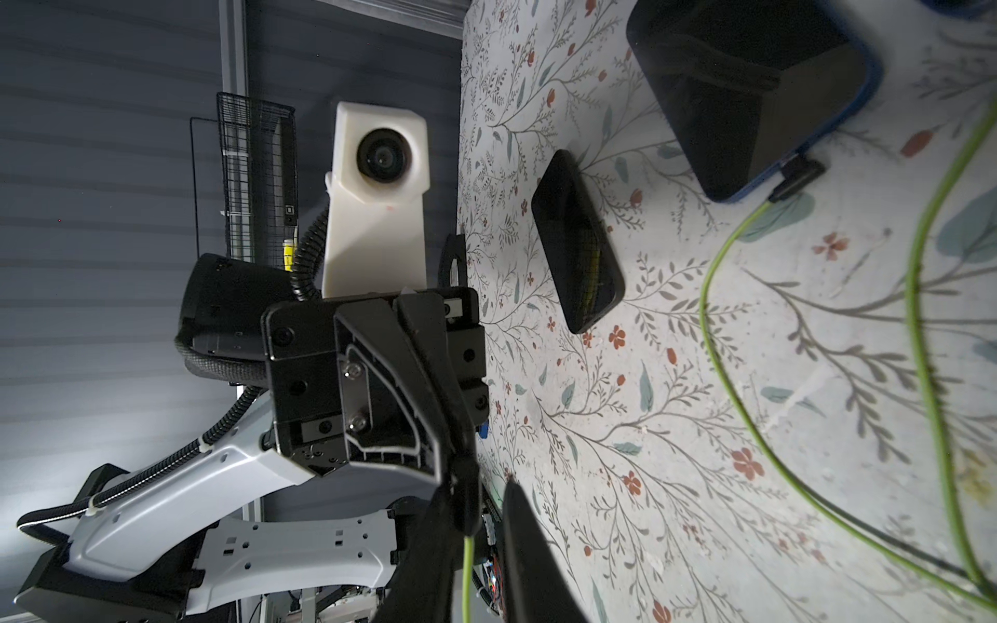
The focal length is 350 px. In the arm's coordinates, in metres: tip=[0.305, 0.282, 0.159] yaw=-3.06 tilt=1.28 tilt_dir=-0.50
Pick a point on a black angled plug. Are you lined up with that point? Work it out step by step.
Black angled plug: pixel (801, 175)
Spot straight below the gripper: (822, 450)
Error right in the image ≈ 0.005 m (measured in the arm's xy plane; from this camera angle, the point appears left of the landing spot)
Error up in the image ≈ 0.108 m
Image right, in the arm's axes = (cos(yaw), sin(yaw)) = (cos(-3.06), sin(-3.06)) = (-0.997, -0.082)
Image up, in the arm's axes = (-sin(yaw), cos(yaw)) = (0.082, -0.997)
Move = error right · image right + error up · image up = 0.005 · (-0.997, -0.082) + 0.108 · (0.082, -0.997) = (0.004, -0.108) m
Goal = tip + move = (0.305, 0.282) + (0.004, -0.108) = (0.309, 0.174) m
Distance to move = √(0.004² + (-0.108)²) = 0.108 m
Lined up (within 0.02 m)? 0.108 ≥ 0.02, so no
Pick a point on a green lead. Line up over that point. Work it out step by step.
Green lead: pixel (711, 272)
Spot straight below the gripper: (822, 450)
Error right in the image ≈ -0.041 m
Error up in the image ≈ 0.077 m
Image right, in the arm's axes = (cos(yaw), sin(yaw)) = (cos(-3.06), sin(-3.06)) = (-0.997, -0.082)
Image up, in the arm's axes = (-sin(yaw), cos(yaw)) = (0.082, -0.997)
Move = error right · image right + error up · image up = -0.041 · (-0.997, -0.082) + 0.077 · (0.082, -0.997) = (0.047, -0.073) m
Goal = tip + move = (0.305, 0.282) + (0.047, -0.073) = (0.352, 0.209) m
Distance to move = √(0.047² + (-0.073)²) = 0.087 m
Already lined up (within 0.02 m)? 0.087 ≥ 0.02, so no
